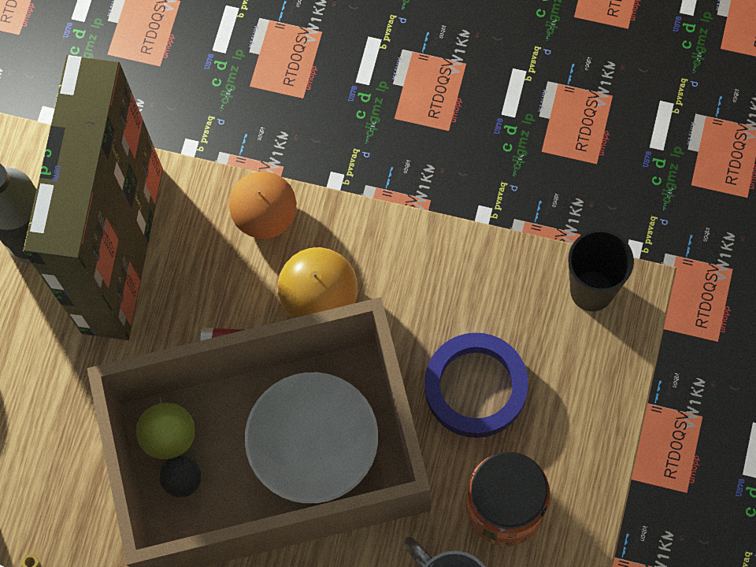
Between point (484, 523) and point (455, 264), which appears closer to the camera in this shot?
point (484, 523)

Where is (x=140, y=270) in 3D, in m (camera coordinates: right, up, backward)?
(-0.254, 0.014, -1.900)

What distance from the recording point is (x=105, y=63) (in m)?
1.675

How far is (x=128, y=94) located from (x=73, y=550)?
474 millimetres

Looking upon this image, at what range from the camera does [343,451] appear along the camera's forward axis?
1.842m

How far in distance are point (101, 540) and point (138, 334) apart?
222 millimetres

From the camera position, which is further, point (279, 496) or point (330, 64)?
point (330, 64)

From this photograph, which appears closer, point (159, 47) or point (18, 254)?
point (18, 254)

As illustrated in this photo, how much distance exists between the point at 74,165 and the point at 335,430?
40.8 centimetres

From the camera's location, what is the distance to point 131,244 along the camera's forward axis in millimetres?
1839

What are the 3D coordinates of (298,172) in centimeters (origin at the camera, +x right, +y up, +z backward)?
(-11.9, 16.6, -266.2)

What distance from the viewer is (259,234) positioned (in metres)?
1.880

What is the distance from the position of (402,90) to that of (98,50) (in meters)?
0.472

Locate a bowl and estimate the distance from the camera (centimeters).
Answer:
[311,437], 184.7 centimeters

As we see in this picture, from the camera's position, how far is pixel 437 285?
6.231ft

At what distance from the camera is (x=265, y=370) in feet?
6.149

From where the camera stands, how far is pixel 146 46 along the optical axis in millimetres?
2730

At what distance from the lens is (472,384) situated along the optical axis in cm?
186.6

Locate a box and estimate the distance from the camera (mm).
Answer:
(94, 199), 1652 mm
